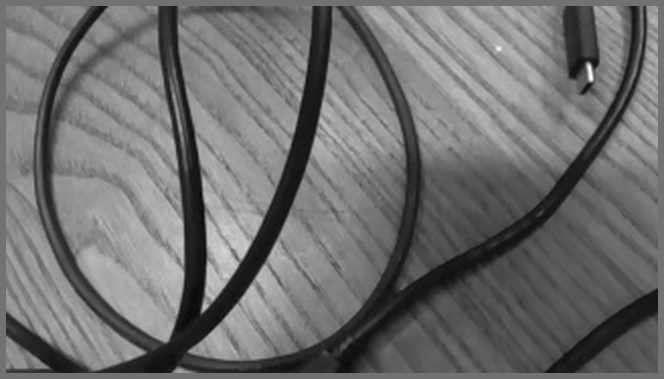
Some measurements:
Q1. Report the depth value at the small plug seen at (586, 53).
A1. 192 mm

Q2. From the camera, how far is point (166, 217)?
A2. 208 mm

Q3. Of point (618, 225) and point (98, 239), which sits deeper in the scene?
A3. point (98, 239)

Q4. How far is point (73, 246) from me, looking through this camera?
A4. 211 mm

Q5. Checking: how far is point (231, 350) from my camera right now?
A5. 193 mm

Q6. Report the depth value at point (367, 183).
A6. 200 mm

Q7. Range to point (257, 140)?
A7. 211 mm

